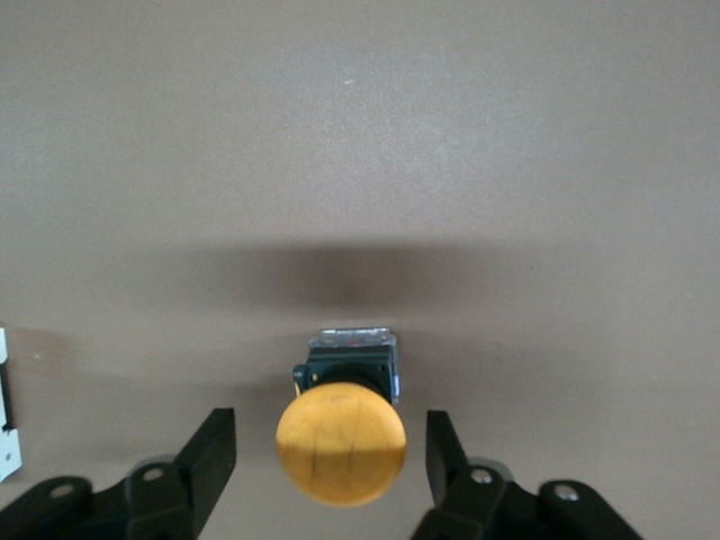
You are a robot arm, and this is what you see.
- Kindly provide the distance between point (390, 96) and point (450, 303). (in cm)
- 9.4cm.
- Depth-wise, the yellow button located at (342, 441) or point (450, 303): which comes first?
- The yellow button located at (342, 441).
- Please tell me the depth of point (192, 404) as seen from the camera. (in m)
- 0.209m.
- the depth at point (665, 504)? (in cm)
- 20.8cm.
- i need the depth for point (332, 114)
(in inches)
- 7.3in.
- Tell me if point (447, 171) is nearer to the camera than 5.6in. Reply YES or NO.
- NO.
